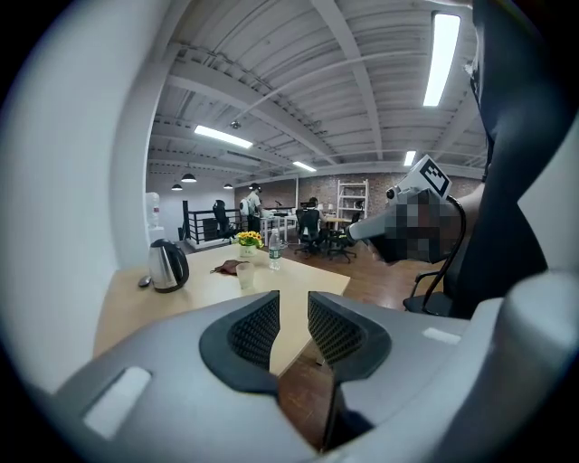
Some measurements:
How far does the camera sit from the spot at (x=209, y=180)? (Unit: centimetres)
526.6 centimetres
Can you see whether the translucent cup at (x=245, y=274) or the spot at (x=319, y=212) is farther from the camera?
the spot at (x=319, y=212)
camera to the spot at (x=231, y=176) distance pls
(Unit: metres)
5.523 metres
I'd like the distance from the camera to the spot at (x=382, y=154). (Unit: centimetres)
332.4 centimetres
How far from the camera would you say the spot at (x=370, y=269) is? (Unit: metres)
2.291 metres
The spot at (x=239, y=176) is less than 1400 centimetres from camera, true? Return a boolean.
true
